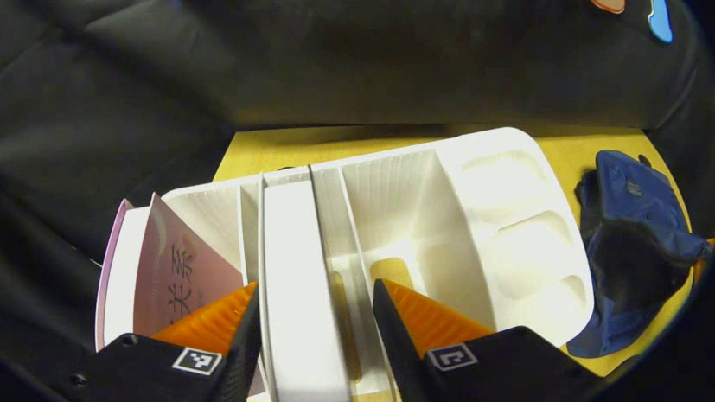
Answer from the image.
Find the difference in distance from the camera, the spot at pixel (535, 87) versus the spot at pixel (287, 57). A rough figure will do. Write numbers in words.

Five centimetres.

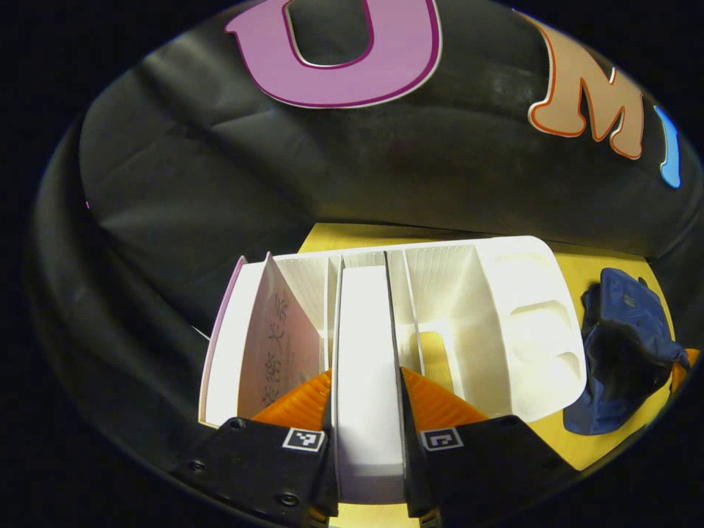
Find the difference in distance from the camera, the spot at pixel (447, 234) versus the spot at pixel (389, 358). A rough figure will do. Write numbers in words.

Thirty-five centimetres.

